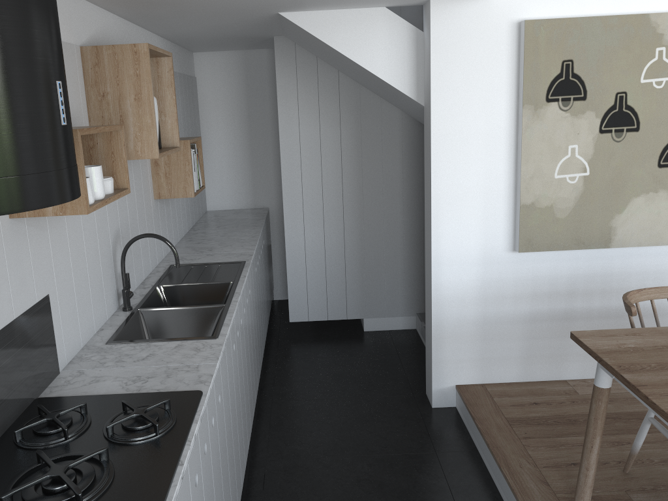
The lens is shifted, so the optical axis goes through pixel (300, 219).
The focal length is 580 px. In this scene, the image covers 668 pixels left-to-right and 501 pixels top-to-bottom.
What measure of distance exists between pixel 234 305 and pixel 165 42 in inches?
85.8

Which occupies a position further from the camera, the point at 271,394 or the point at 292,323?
the point at 292,323

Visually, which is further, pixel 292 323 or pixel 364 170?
pixel 292 323

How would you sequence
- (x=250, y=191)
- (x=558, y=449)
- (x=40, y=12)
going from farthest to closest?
(x=250, y=191) → (x=558, y=449) → (x=40, y=12)

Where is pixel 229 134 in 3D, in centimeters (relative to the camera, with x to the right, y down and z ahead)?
(-64, -76, 515)

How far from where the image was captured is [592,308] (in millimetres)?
3283

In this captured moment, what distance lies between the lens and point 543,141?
3041 millimetres

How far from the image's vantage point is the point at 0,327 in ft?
5.56

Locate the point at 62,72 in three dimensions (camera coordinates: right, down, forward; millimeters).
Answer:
(-505, -312, 1222)

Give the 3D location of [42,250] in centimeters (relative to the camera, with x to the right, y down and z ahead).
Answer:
(-89, 11, 199)

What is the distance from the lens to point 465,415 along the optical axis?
10.5 ft

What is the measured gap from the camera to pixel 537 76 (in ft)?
9.77

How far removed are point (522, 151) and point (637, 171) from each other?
2.05 feet

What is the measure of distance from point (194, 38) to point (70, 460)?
3.15 metres

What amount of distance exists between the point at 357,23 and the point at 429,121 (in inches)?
26.1

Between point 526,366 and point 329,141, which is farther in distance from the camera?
point 329,141

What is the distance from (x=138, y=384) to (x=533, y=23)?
2.52 m

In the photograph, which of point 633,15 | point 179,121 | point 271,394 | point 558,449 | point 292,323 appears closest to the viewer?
point 558,449

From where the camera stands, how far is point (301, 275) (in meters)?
4.50

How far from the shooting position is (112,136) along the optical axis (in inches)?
84.8

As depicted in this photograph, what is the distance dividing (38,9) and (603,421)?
2.27m

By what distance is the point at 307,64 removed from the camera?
4195 mm

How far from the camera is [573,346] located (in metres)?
3.33
